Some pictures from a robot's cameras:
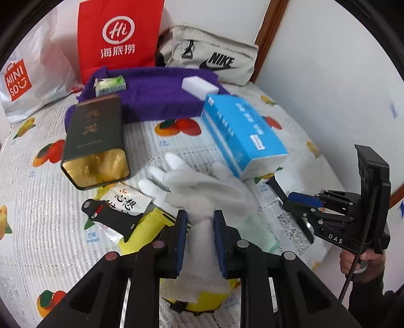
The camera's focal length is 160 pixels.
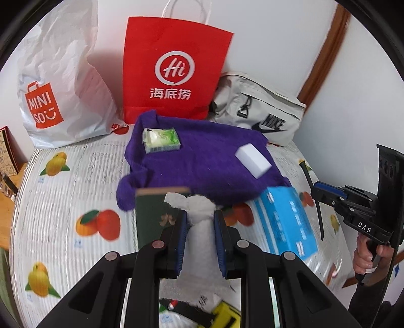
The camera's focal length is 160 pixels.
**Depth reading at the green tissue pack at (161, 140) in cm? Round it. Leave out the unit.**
31

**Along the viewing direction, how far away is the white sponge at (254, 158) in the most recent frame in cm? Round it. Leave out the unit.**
35

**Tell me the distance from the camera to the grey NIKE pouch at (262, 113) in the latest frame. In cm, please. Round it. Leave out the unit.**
39

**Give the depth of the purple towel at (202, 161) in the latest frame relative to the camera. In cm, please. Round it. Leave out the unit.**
34

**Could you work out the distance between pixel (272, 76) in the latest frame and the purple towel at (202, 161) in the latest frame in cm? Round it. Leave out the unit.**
47

